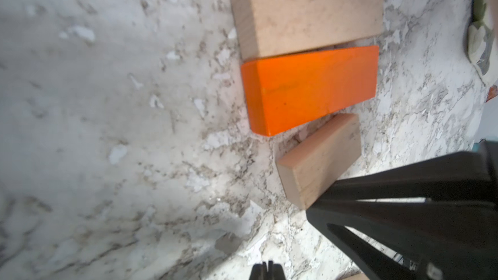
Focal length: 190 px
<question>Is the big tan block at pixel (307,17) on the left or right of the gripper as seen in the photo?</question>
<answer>Right.</answer>
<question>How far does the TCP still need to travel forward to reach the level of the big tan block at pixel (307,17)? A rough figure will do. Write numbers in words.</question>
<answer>Thirty-five millimetres.</answer>
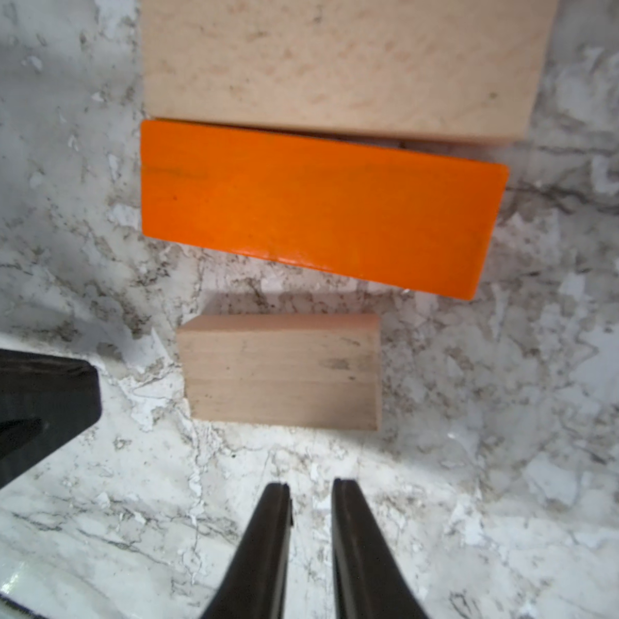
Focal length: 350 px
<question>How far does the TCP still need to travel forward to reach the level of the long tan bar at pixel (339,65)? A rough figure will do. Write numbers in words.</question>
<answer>Twenty-six millimetres.</answer>
